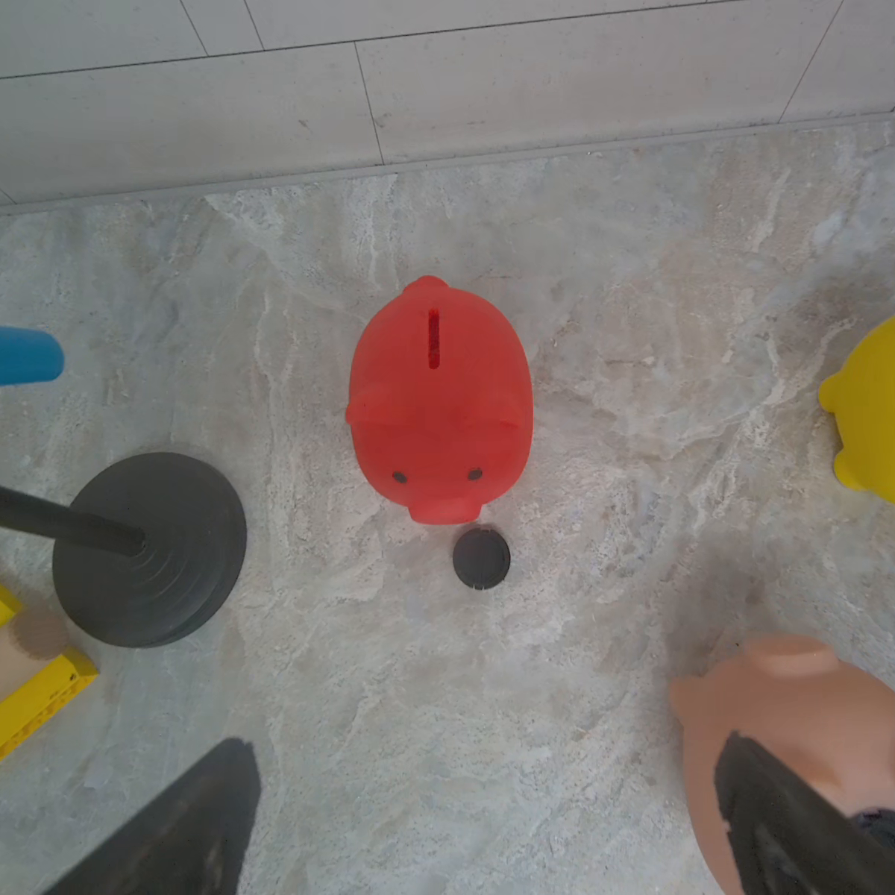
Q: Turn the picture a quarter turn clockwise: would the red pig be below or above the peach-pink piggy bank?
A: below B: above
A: B
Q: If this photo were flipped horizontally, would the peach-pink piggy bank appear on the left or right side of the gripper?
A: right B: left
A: B
